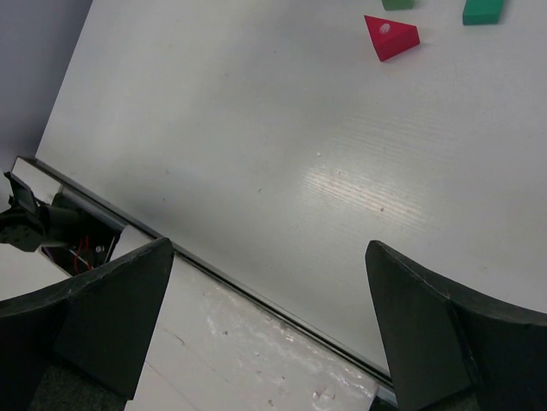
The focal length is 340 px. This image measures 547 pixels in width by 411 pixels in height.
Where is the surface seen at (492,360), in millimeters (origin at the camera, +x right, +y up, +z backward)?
(39, -27, -59)

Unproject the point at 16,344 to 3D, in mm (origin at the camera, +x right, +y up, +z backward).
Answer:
(-49, -26, -65)

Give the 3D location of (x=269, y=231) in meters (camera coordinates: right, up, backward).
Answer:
(-0.005, -0.030, -0.390)

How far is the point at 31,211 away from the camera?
0.462 metres

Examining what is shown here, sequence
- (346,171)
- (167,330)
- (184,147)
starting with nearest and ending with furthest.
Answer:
(346,171) < (167,330) < (184,147)

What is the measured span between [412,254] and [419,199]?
5.2cm

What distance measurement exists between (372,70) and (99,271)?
0.340m

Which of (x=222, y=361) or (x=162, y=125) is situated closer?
(x=222, y=361)

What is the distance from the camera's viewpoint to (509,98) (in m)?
0.288

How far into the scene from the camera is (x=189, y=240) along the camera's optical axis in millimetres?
450

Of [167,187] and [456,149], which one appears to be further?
[167,187]

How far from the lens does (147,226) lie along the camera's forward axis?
496 millimetres

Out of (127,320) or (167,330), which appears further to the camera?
(167,330)

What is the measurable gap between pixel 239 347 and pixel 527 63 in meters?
0.394

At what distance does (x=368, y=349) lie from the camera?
1.032ft

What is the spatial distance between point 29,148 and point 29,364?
0.831 m

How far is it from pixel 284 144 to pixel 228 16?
228 millimetres

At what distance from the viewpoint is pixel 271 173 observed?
401 millimetres

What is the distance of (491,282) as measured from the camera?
27.4 cm

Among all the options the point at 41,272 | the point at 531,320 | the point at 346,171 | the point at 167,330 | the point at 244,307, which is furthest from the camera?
the point at 41,272

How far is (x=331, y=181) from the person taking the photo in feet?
1.183

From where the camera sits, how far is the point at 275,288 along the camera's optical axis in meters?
0.375

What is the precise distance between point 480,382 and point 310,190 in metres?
0.312
